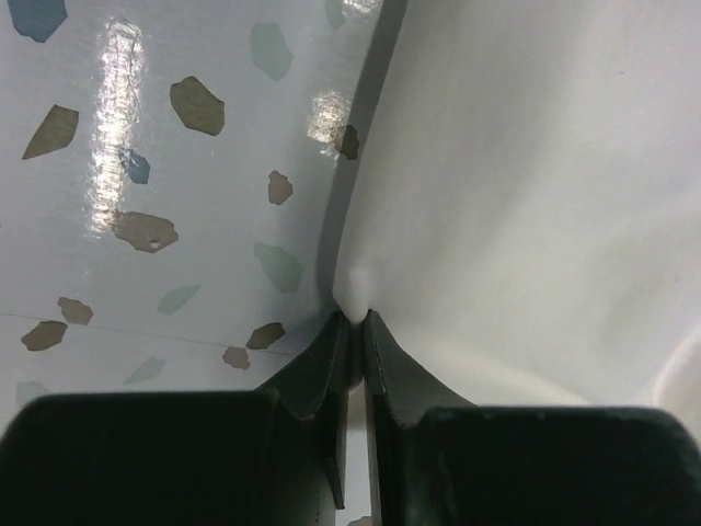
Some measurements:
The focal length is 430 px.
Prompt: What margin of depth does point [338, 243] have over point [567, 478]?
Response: It's 11.1cm deeper.

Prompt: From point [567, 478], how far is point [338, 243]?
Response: Around 11.6cm.

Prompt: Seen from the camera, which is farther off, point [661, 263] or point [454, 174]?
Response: Point [661, 263] is farther.

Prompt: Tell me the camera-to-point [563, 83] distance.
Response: 13.1cm from the camera.

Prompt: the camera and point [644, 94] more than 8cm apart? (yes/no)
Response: Yes.

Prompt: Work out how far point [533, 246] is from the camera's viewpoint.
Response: 14.9cm or so.

